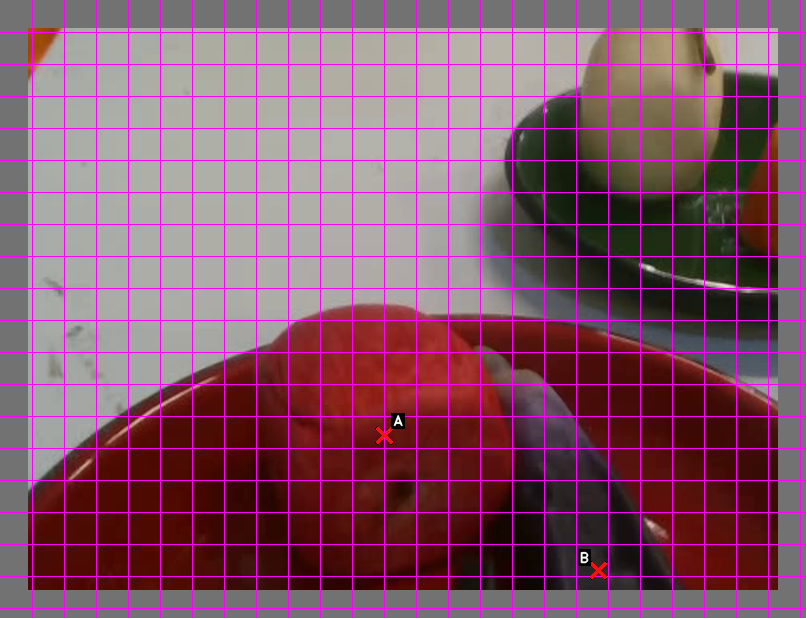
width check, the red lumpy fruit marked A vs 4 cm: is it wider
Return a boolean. true
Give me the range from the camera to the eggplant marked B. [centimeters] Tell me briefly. Estimated at 24.7 cm.
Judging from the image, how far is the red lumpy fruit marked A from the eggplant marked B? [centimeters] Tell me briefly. Roughly 6.5 cm in a straight line.
